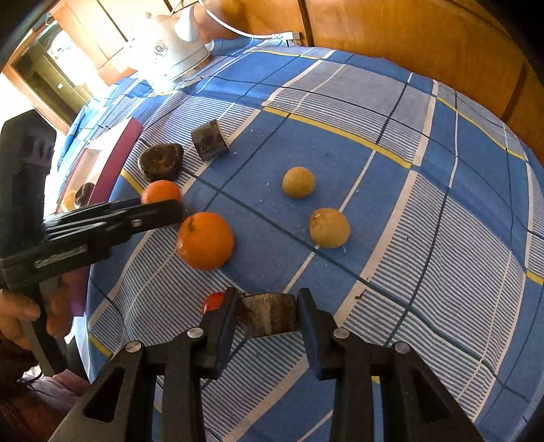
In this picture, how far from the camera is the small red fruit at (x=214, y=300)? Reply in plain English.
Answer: That's 127 mm.
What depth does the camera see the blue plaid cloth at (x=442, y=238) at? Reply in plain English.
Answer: 119 mm, roughly.
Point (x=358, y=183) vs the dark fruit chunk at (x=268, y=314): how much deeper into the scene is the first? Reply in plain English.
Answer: 42 mm more distance.
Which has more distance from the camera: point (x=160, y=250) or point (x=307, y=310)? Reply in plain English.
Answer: Point (x=160, y=250) sits farther back.
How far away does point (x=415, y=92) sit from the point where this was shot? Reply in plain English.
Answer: Roughly 168 mm from the viewpoint.
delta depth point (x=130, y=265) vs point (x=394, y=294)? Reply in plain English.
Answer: 55 mm.
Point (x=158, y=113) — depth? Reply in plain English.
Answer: Roughly 240 mm.
